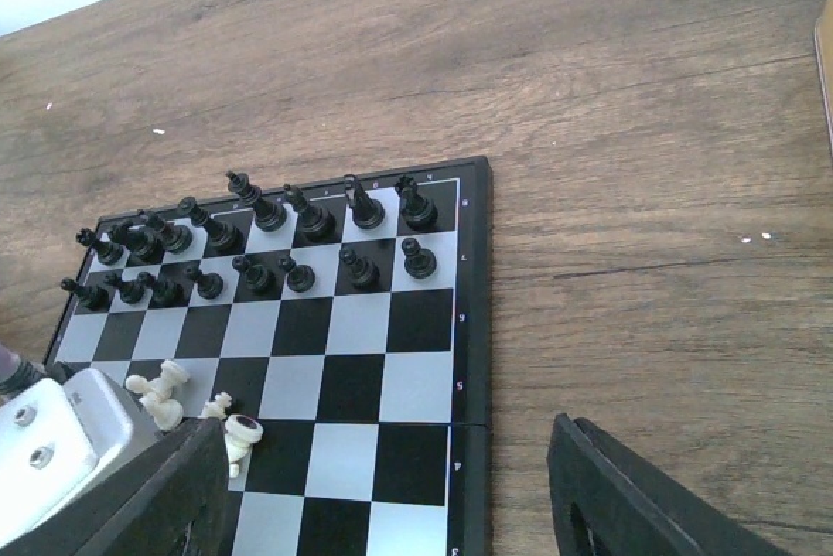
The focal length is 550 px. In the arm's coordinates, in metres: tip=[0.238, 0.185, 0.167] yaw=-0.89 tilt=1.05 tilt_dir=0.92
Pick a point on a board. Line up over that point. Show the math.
Board: pixel (362, 488)
Going straight down, the gripper lands at: (535, 537)
Gap right in the image ~ -0.066 m
Gap up in the image ~ 0.019 m
Image right, in the arm's axes = (cos(yaw), sin(yaw)) = (cos(-0.89), sin(-0.89)) = (0.629, -0.777)
Image up, in the arm's axes = (-sin(yaw), cos(yaw)) = (0.777, 0.629)
Move = gap right * image right + gap up * image up = -0.066 * (0.629, -0.777) + 0.019 * (0.777, 0.629) = (-0.027, 0.063) m
Target = tip + move = (0.238, 0.185) + (-0.027, 0.063) = (0.211, 0.248) m
Distance to move = sqrt((-0.027)**2 + 0.063**2) = 0.069 m
Lined up already (within 0.02 m)? 0.069 >= 0.02, so no
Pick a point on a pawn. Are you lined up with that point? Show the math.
Pawn: pixel (300, 275)
Going straight down, the gripper lands at: (535, 537)
Gap right in the image ~ -0.100 m
Gap up in the image ~ 0.123 m
Image right, in the arm's axes = (cos(yaw), sin(yaw)) = (cos(-0.89), sin(-0.89)) = (0.629, -0.777)
Image up, in the arm's axes = (-sin(yaw), cos(yaw)) = (0.777, 0.629)
Move = gap right * image right + gap up * image up = -0.100 * (0.629, -0.777) + 0.123 * (0.777, 0.629) = (0.033, 0.155) m
Target = tip + move = (0.238, 0.185) + (0.033, 0.155) = (0.271, 0.340) m
Distance to move = sqrt(0.033**2 + 0.155**2) = 0.158 m
Lined up (within 0.02 m)? 0.158 >= 0.02, so no
